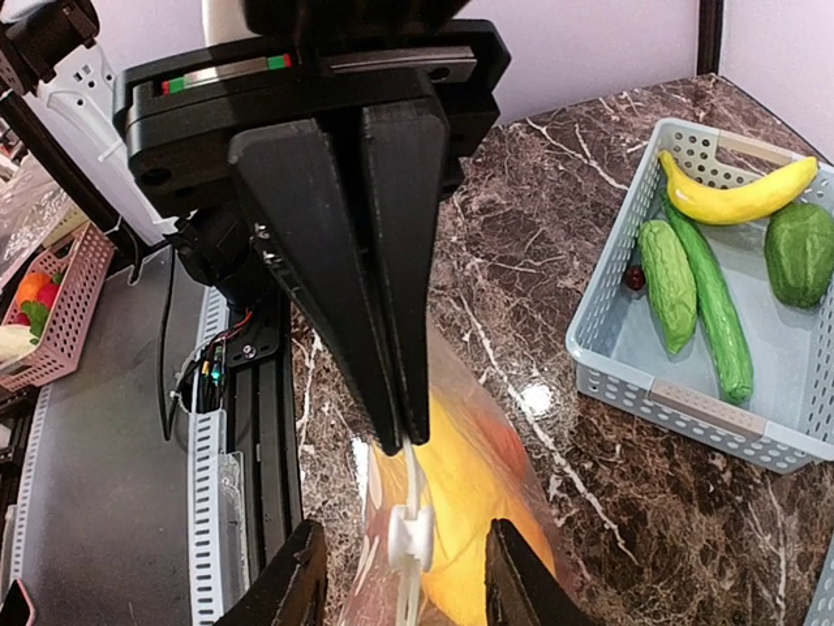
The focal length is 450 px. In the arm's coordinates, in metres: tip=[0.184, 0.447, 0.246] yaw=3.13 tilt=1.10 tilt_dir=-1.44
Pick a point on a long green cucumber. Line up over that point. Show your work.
Long green cucumber: at (719, 316)
Spot straight below the gripper: (415, 545)
Offset right in the picture ≈ 0.204 m
Offset up in the picture ≈ 0.162 m
Picture right, in the arm's axes = (cos(yaw), sin(yaw)) = (cos(3.13), sin(3.13)) = (-1.000, 0.012)
Picture up, in the arm's axes = (-sin(yaw), cos(yaw)) = (-0.012, -1.000)
Move = offset right * picture right + offset up * picture up = 0.204 * (-1.000, 0.012) + 0.162 * (-0.012, -1.000) = (-0.206, -0.160) m
New position = tip + move = (0.184, 0.447) + (-0.206, -0.160) = (-0.022, 0.287) m
Distance to move = sqrt((-0.206)^2 + (-0.160)^2) = 0.261 m
Lined up already (within 0.02 m)? 0.261 >= 0.02, so no
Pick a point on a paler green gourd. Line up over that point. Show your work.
Paler green gourd: at (670, 279)
Spot straight below the gripper: (415, 545)
Offset right in the picture ≈ 0.168 m
Offset up in the picture ≈ 0.197 m
Picture right, in the arm's axes = (cos(yaw), sin(yaw)) = (cos(3.13), sin(3.13)) = (-1.000, 0.012)
Picture up, in the arm's axes = (-sin(yaw), cos(yaw)) = (-0.012, -1.000)
Move = offset right * picture right + offset up * picture up = 0.168 * (-1.000, 0.012) + 0.197 * (-0.012, -1.000) = (-0.170, -0.195) m
New position = tip + move = (0.184, 0.447) + (-0.170, -0.195) = (0.014, 0.252) m
Distance to move = sqrt((-0.170)^2 + (-0.195)^2) = 0.259 m
Lined up already (within 0.02 m)? 0.259 >= 0.02, so no
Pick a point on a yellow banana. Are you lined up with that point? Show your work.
Yellow banana: at (748, 202)
Spot straight below the gripper: (415, 545)
Offset right in the picture ≈ 0.264 m
Offset up in the picture ≈ 0.244 m
Picture right, in the arm's axes = (cos(yaw), sin(yaw)) = (cos(3.13), sin(3.13)) = (-1.000, 0.012)
Picture up, in the arm's axes = (-sin(yaw), cos(yaw)) = (-0.012, -1.000)
Move = offset right * picture right + offset up * picture up = 0.264 * (-1.000, 0.012) + 0.244 * (-0.012, -1.000) = (-0.267, -0.241) m
New position = tip + move = (0.184, 0.447) + (-0.267, -0.241) = (-0.083, 0.206) m
Distance to move = sqrt((-0.267)^2 + (-0.241)^2) = 0.360 m
Lined up (within 0.02 m)? 0.360 >= 0.02, so no
